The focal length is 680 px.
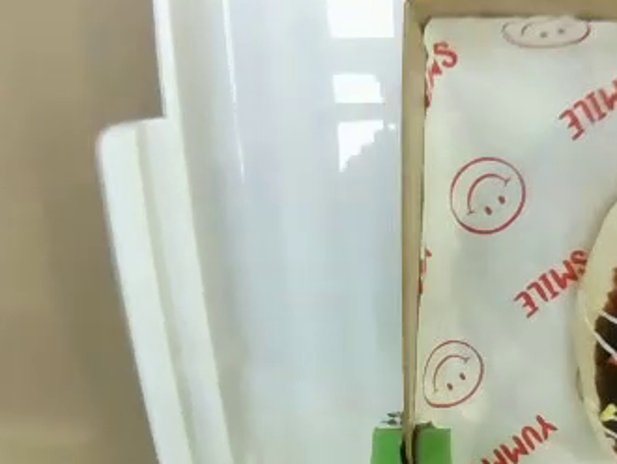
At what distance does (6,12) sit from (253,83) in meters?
0.075

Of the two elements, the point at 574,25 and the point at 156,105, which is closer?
the point at 574,25

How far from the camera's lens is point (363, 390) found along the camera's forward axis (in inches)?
6.75

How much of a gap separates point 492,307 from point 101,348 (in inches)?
4.29

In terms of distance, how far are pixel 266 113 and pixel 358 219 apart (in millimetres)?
33

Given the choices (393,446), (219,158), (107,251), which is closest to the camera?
(393,446)

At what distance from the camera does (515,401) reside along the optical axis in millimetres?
166

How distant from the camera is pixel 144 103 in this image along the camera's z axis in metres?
0.167

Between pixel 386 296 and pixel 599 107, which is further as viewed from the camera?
pixel 386 296

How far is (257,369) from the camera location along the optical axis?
6.70 inches

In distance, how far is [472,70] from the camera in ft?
0.481

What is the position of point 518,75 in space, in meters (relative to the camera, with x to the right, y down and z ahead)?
(0.047, -0.036, 0.145)

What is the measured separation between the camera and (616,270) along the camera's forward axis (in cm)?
13.4

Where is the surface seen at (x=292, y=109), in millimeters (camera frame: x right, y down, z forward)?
(-4, -28, 155)

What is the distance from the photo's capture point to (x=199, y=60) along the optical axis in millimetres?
148

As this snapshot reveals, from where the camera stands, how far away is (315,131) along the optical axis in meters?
0.156

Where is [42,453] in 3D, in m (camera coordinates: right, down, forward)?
(-0.088, 0.070, 0.200)

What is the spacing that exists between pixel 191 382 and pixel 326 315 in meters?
0.037

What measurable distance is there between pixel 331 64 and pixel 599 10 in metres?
0.061

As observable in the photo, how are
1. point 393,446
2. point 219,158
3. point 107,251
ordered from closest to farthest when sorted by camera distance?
1. point 393,446
2. point 219,158
3. point 107,251

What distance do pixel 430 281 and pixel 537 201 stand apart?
0.105ft

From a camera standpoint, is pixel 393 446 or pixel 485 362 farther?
pixel 485 362

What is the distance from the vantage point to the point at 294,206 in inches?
6.33
